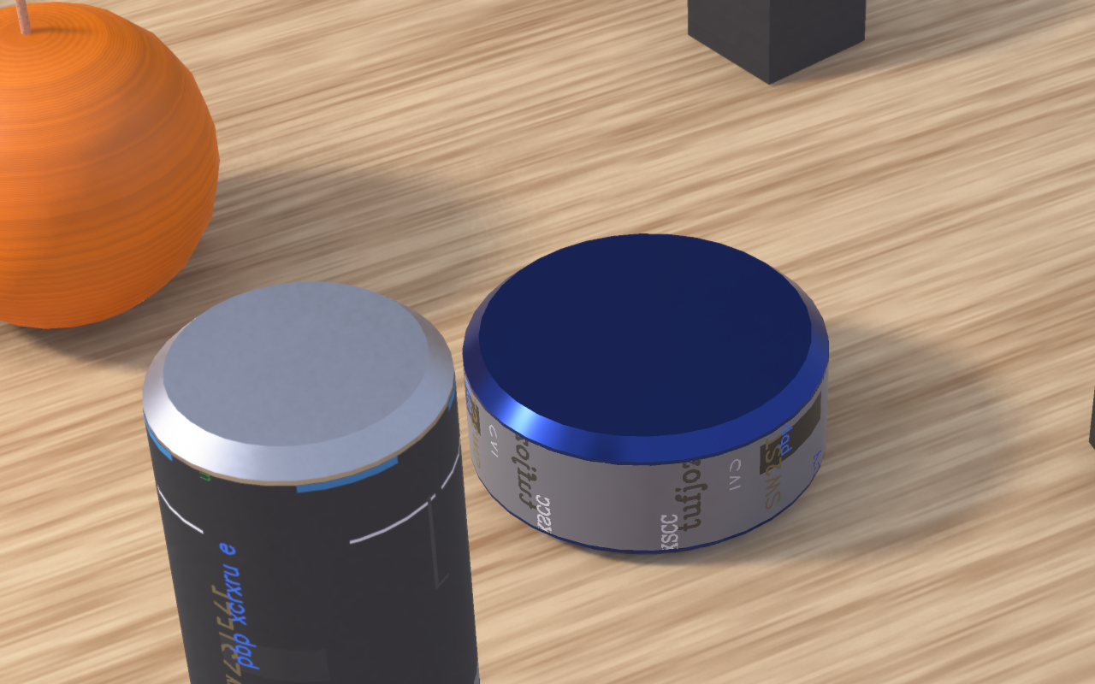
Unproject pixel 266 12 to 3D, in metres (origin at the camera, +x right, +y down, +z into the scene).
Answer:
(-0.085, -0.100, 0.803)

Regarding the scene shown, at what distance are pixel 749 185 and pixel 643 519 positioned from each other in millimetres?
155

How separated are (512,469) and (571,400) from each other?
0.072 feet

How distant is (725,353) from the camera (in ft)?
1.984

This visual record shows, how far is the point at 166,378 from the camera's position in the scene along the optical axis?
0.445 meters

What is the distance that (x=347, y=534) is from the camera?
1.438 ft

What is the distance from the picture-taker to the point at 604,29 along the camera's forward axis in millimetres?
787

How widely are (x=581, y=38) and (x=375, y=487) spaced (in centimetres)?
36.8

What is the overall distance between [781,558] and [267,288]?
0.180 meters

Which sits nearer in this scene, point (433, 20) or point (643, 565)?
point (643, 565)

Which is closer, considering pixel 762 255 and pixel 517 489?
pixel 517 489

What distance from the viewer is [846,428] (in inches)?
25.05

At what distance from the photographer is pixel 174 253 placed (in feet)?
2.159

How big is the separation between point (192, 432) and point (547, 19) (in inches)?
14.92

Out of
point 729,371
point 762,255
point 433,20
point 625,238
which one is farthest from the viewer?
point 433,20

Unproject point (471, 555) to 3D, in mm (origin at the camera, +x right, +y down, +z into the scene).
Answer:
(-17, 49, 606)

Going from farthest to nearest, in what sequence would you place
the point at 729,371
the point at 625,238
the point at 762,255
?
the point at 762,255
the point at 625,238
the point at 729,371

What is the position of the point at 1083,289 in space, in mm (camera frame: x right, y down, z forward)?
(137, -13, 676)

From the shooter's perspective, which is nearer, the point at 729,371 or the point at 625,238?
the point at 729,371

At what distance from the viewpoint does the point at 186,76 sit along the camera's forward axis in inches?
26.17

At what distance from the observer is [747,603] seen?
59.0 centimetres

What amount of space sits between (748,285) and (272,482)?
219 millimetres

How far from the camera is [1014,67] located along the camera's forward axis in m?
0.761
